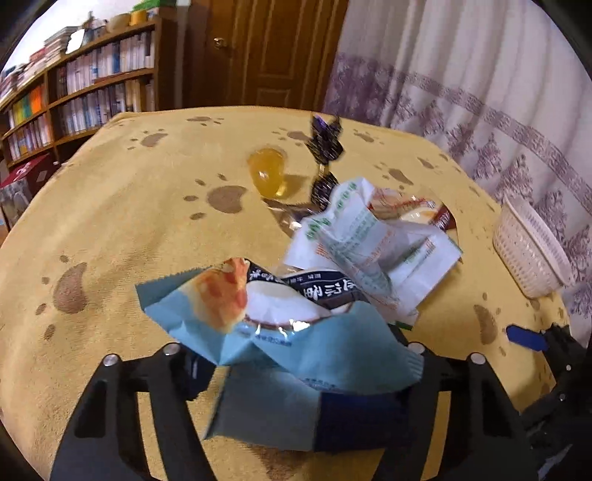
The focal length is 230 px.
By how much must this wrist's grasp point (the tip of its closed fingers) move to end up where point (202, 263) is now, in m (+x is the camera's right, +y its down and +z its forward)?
(-0.065, -0.021, 0.022)

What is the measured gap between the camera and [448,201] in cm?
29.3

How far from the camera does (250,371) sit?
0.324 ft

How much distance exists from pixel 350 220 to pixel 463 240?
0.695 ft

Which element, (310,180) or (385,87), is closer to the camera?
(310,180)

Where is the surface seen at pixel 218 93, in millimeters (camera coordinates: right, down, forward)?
(-415, -835, 1007)

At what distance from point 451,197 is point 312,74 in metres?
1.126

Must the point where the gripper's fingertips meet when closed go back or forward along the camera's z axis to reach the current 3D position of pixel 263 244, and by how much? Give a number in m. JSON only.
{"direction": "forward", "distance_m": 0.044}

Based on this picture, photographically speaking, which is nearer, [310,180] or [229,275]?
[229,275]

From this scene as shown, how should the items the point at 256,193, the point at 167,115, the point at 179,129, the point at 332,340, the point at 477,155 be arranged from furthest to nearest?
the point at 477,155
the point at 167,115
the point at 179,129
the point at 256,193
the point at 332,340

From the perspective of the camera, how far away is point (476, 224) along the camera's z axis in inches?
10.57

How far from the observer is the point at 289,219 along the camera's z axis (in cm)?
15.0

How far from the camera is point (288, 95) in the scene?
1.089 metres

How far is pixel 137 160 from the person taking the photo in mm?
216

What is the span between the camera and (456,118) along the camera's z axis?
0.431 m

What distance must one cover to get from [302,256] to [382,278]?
53mm

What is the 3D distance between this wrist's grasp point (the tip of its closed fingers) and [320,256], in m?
0.032

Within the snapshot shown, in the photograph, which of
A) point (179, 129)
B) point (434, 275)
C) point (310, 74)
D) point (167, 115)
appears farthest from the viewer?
point (310, 74)

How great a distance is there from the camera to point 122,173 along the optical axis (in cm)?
19.5

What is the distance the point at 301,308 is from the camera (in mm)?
75

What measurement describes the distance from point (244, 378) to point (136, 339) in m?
0.072

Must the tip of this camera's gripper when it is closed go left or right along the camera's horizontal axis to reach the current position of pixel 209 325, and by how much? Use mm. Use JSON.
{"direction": "left", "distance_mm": 29}

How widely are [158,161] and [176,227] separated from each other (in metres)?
0.117

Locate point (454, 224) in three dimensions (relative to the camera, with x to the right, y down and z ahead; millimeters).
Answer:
(137, -16, 158)

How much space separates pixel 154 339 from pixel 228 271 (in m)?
0.076

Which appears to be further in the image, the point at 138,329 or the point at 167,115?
the point at 167,115

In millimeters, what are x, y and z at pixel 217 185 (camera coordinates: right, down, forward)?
(-77, -59, 214)
